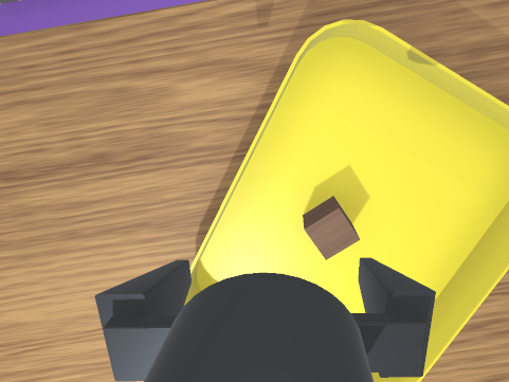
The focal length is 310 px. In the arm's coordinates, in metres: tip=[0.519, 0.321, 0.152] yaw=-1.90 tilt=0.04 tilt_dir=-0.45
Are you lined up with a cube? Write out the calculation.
Cube: pixel (329, 228)
Going straight down, the gripper lands at: (282, 194)
Gap right in the picture ≈ 0.040 m
Gap up in the picture ≈ -0.020 m
Picture right, in the arm's axes = (cos(yaw), sin(yaw)) = (cos(-1.90), sin(-1.90)) = (-0.323, -0.946)
Picture up, in the arm's axes = (-sin(yaw), cos(yaw)) = (0.946, -0.323)
Move = gap right × picture right + gap up × picture up = 0.040 × (-0.323, -0.946) + (-0.020) × (0.946, -0.323) = (-0.032, -0.031) m
Goal = tip + move = (0.519, 0.321) + (-0.032, -0.031) = (0.487, 0.290) m
Distance to move = √((-0.032)² + (-0.031)²) = 0.045 m
Lined up (within 0.02 m)? 0.045 ≥ 0.02, so no
